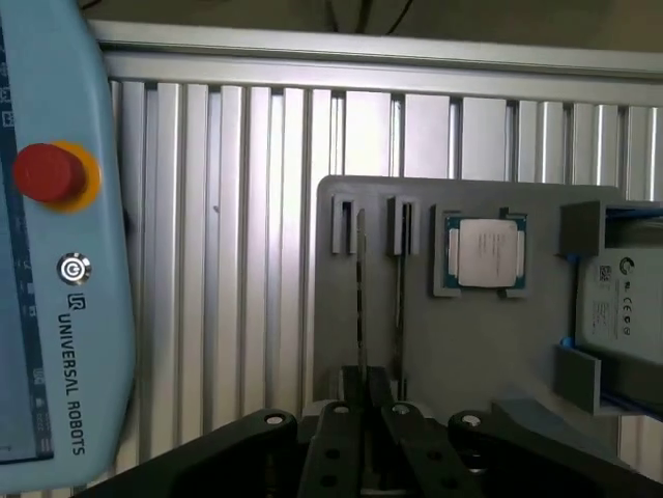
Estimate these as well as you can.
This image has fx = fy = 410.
What's farther from the viewpoint: the spot at pixel (200, 409) or the light-blue plastic teach pendant at (61, 310)? Use a full sentence. -> Out of the spot at pixel (200, 409) and the light-blue plastic teach pendant at (61, 310), the one further from the camera is the spot at pixel (200, 409).
From the camera, how far is the spot at pixel (579, 205) (cm)? Use a full sentence. -> The spot at pixel (579, 205) has a depth from the camera of 24.8 cm.
does the white labelled box at (622, 302) sit further than 10 cm away from the lens
(yes/no) -> yes
In terms of distance from the camera, does the spot at pixel (569, 273) exceed the spot at pixel (20, 190)? (yes/no) -> yes
Give me the depth of the spot at pixel (200, 122). Measure in cm. Use a full sentence. -> Seen from the camera, the spot at pixel (200, 122) lies at a depth of 26.3 cm.
distance camera the spot at pixel (550, 173)
Measure in cm. Use a full sentence. -> Seen from the camera, the spot at pixel (550, 173) lies at a depth of 27.7 cm.
what's the real distance the white labelled box at (622, 302) to the light-blue plastic teach pendant at (61, 310)
Measure in cm. Use a full sentence. -> The real-world distance between the white labelled box at (622, 302) and the light-blue plastic teach pendant at (61, 310) is approximately 31.0 cm.
